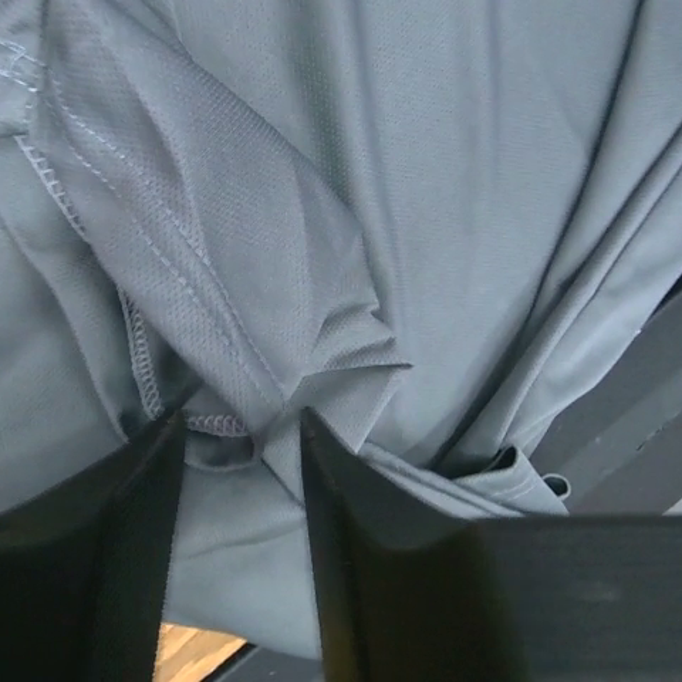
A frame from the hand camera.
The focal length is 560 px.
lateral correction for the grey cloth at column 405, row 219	Right
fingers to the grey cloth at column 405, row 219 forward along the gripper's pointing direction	7.2 centimetres
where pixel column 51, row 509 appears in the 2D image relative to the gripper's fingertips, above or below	Below
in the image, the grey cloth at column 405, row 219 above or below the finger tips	Above
